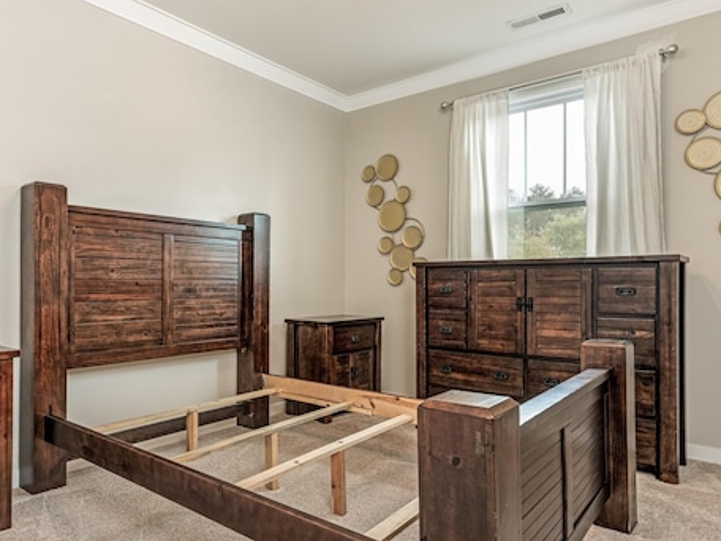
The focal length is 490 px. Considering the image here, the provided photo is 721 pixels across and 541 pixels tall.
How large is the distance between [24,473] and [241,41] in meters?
3.06

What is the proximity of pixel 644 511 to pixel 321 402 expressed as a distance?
1.60 meters

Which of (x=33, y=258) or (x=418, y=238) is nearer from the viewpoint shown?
(x=33, y=258)

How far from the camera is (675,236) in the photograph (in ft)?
10.4

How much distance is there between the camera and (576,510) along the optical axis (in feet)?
5.23

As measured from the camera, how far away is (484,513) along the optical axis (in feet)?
3.17

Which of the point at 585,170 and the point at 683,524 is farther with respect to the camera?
the point at 585,170

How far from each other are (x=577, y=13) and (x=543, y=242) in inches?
59.1

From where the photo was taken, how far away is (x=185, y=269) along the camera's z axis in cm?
306

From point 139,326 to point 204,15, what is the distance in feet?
6.70

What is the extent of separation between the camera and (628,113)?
328 centimetres

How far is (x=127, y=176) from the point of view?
298cm

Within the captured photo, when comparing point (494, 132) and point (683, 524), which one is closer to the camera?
point (683, 524)

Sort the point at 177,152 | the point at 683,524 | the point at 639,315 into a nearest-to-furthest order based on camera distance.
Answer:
the point at 683,524 → the point at 639,315 → the point at 177,152

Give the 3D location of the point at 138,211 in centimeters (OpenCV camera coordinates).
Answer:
(-140, -37, 302)

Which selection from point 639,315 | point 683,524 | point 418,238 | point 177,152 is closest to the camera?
point 683,524

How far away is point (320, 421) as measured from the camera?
3.67m

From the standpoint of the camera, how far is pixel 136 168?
9.93 feet

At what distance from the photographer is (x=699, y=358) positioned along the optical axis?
309cm

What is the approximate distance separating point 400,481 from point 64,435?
1651 millimetres

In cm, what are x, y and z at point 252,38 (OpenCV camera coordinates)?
(-78, -165, 351)

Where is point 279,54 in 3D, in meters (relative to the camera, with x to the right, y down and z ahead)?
(-0.63, -1.65, 3.78)

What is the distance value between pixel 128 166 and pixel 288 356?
5.99 ft
